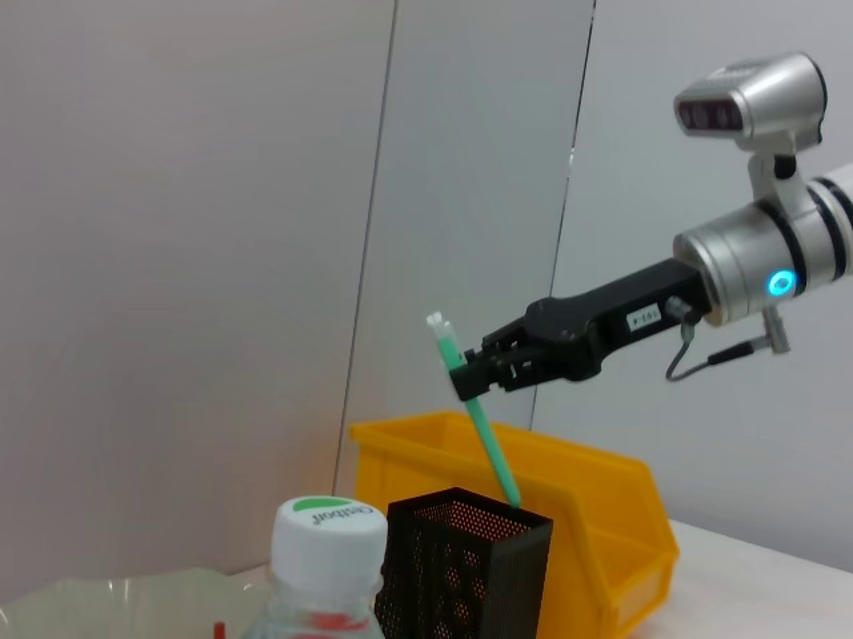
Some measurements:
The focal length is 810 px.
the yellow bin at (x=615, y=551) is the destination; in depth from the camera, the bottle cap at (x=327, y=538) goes farther
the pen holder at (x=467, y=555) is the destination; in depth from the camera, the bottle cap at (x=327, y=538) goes farther
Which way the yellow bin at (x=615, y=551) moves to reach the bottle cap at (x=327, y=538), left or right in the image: left.
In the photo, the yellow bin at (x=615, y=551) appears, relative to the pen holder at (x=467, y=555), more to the right.
